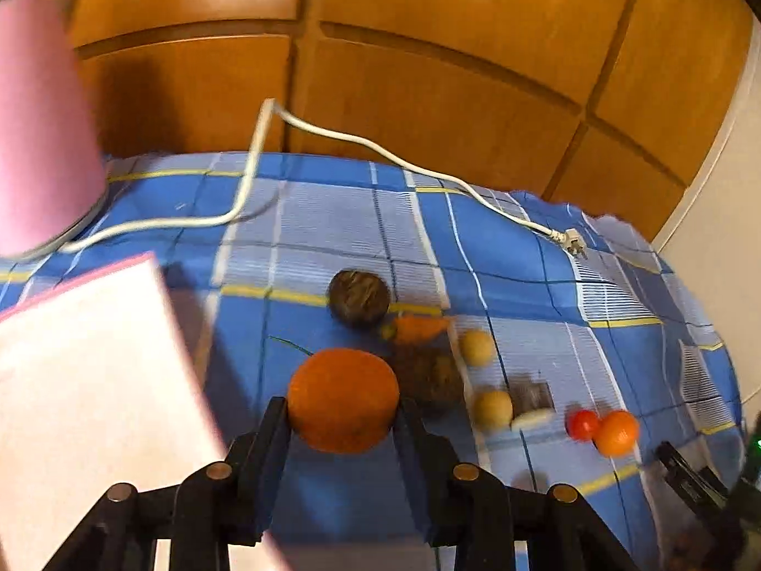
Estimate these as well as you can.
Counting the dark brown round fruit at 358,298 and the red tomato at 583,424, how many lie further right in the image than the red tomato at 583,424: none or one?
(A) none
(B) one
A
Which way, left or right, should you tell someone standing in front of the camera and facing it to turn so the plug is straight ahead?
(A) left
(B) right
A
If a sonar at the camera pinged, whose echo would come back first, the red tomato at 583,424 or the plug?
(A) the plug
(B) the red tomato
B
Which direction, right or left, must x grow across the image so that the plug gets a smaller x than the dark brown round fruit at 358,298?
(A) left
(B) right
A
